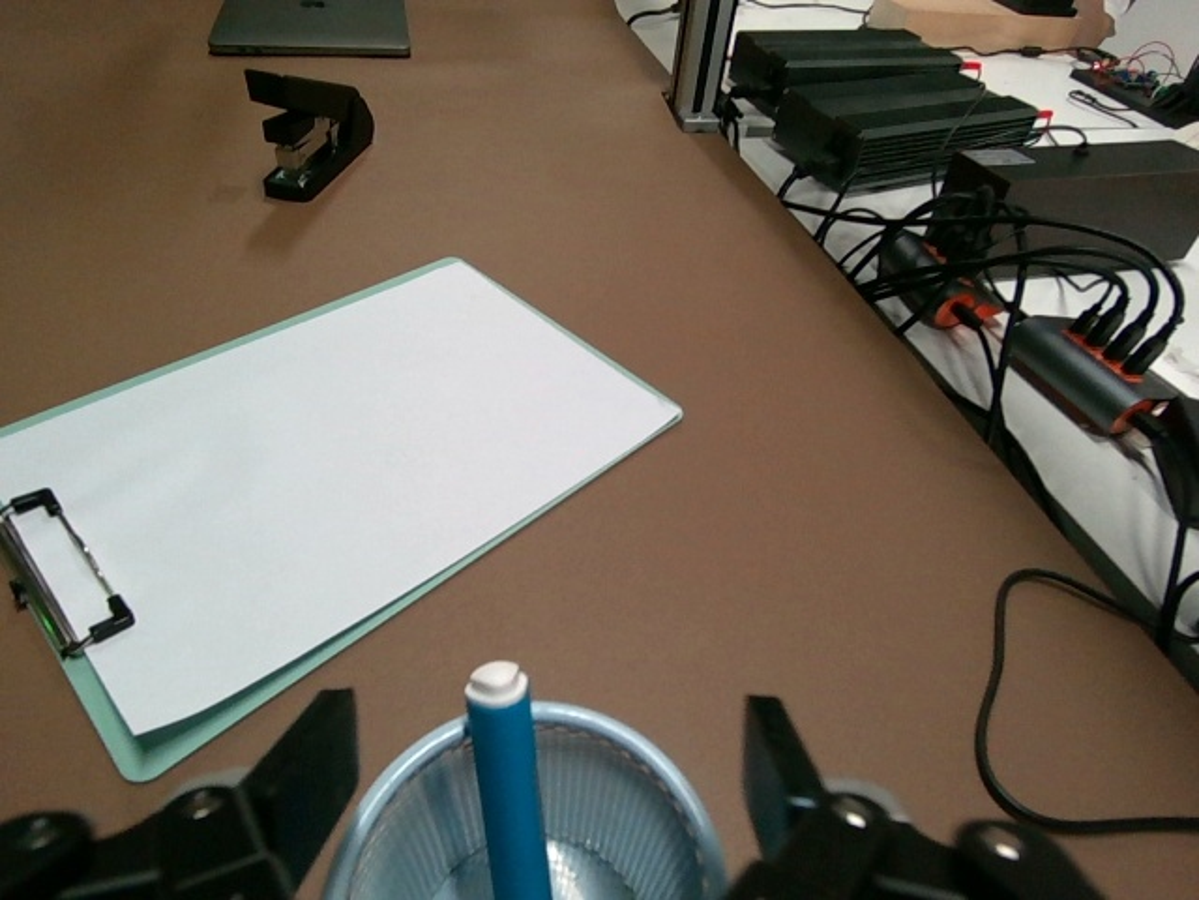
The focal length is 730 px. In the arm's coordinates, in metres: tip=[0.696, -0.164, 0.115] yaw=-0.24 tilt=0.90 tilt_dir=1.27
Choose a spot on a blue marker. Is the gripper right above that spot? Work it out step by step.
Blue marker: pixel (506, 784)
Spot straight below the gripper: (550, 803)
Offset right in the image ≈ -0.011 m
Offset up in the image ≈ -0.010 m, after correcting for the viewing angle (in raw pixels, the point is above the landing spot)
Image right, in the arm's axes = (cos(yaw), sin(yaw)) = (cos(-0.24), sin(-0.24)) = (0.971, -0.238)
Image up, in the arm's axes = (-sin(yaw), cos(yaw)) = (0.238, 0.971)
Move = offset right × image right + offset up × image up = -0.011 × (0.971, -0.238) + (-0.010) × (0.238, 0.971) = (-0.013, -0.007) m
New position = tip + move = (0.696, -0.164) + (-0.013, -0.007) = (0.683, -0.171) m
Length of the move = √((-0.013)² + (-0.007)²) = 0.015 m
Lined up (within 0.02 m)? 0.015 < 0.02, so yes
